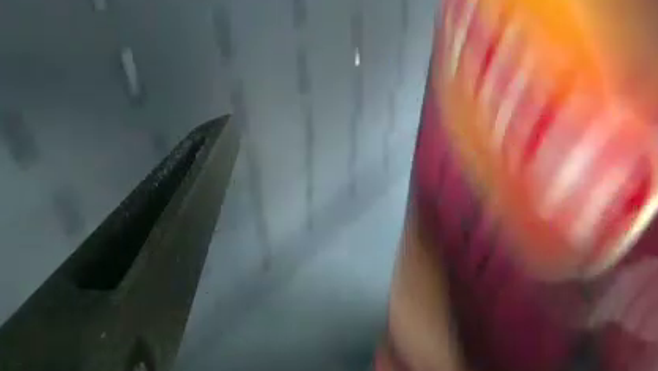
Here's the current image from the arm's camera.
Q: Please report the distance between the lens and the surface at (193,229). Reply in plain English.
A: That's 10.7 cm.
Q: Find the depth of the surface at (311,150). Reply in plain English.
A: I'd say 19.3 cm.
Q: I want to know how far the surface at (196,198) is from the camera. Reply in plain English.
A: Depth: 10.8 cm.
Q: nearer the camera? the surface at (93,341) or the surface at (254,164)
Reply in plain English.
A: Looks like the surface at (93,341).
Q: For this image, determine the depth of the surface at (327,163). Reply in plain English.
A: 20.6 cm.
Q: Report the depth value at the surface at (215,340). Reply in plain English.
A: Somewhere near 20.0 cm.
